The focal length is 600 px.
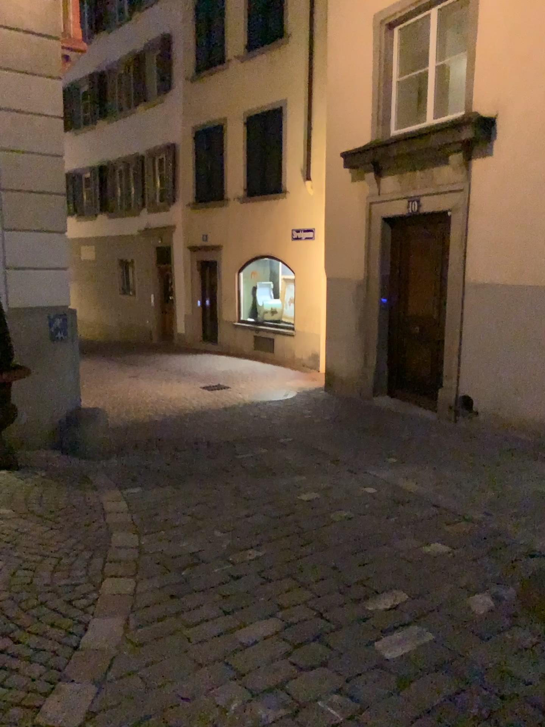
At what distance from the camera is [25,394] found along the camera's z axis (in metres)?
4.78

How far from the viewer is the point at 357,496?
419 centimetres

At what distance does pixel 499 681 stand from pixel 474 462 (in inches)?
116

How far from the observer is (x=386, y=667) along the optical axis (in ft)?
7.32

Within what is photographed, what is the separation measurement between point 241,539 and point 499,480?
7.10ft

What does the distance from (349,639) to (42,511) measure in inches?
87.1

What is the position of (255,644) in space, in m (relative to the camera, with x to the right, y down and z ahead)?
(-0.06, 1.14, 2.39)

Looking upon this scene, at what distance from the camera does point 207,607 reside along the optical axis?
2686 millimetres

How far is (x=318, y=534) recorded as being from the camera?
355cm

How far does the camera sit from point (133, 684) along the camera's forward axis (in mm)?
2141

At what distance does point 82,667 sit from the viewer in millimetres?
2225

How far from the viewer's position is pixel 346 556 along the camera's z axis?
3219mm

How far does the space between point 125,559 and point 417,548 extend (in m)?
1.59

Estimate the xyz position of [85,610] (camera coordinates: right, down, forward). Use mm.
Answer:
(-811, 1111, 2625)

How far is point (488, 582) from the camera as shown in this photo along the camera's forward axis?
2.93 metres

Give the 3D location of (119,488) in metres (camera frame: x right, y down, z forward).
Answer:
(-1.10, 0.96, 4.37)
